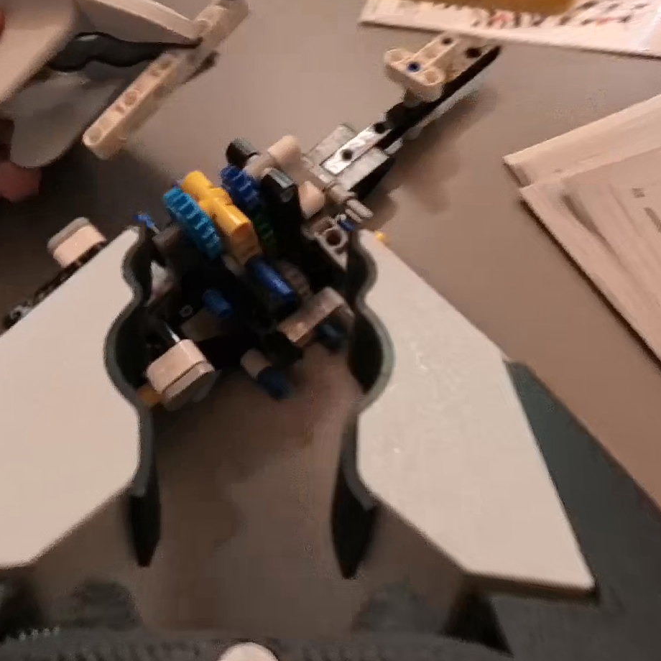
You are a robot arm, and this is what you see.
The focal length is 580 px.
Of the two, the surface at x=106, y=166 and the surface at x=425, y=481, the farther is the surface at x=106, y=166.
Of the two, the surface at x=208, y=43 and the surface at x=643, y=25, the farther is the surface at x=643, y=25.
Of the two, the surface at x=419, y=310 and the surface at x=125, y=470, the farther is the surface at x=419, y=310.
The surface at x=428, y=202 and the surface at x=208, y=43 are 4 inches apart.
